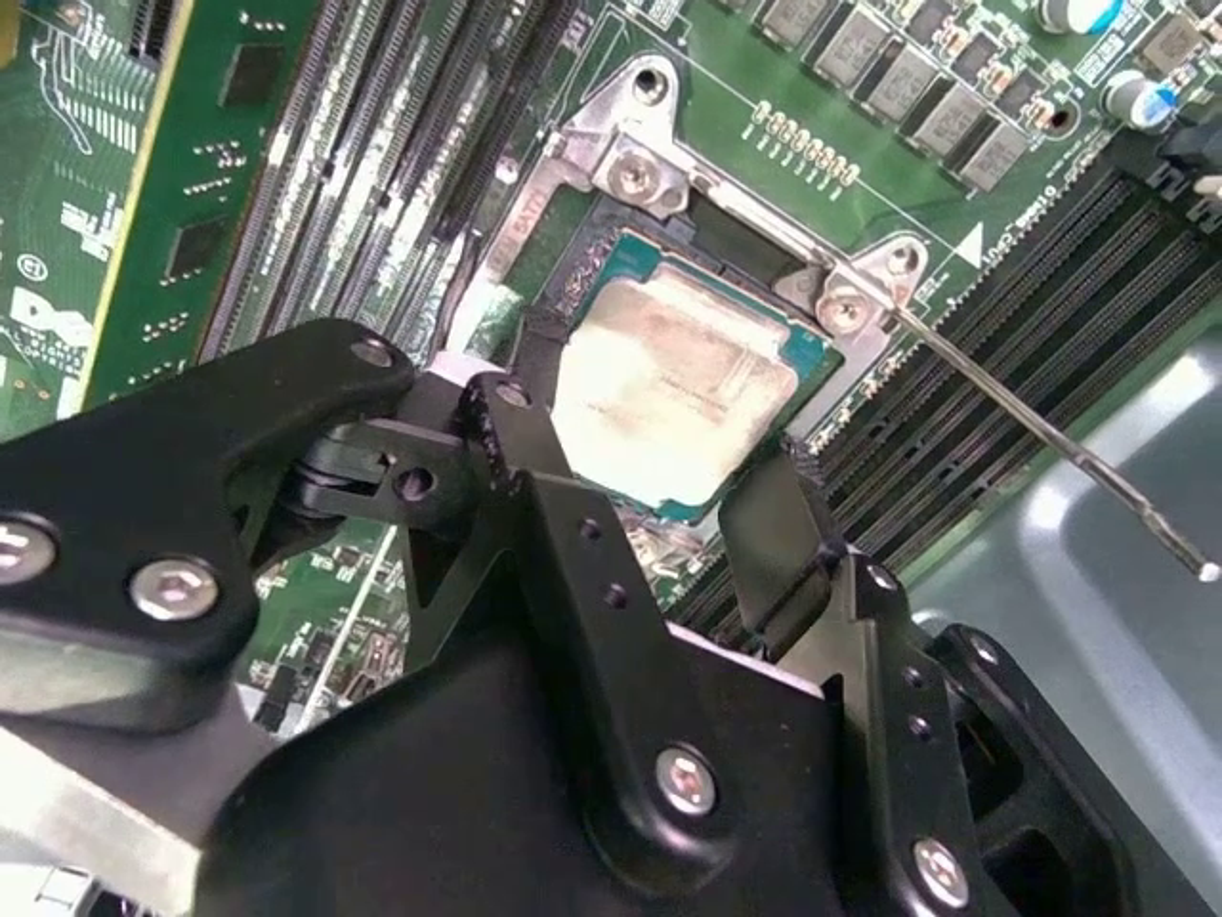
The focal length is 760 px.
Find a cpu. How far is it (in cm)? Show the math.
Pixel: (678, 383)
Edges: (571, 334), (764, 435)
Size in pixels = sqrt((764 - 571)^2 + (435 - 334)^2) = 218 px
True size: about 4.5 cm
Distance from the camera = focal length * true size / size in pixels = 760 * 4.5 / 218 = 15.7 cm
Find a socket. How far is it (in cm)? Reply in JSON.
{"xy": [631, 182], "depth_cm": 12.8}
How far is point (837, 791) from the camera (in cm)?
7.9
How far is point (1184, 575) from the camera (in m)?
0.137
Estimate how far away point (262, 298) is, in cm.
14.3
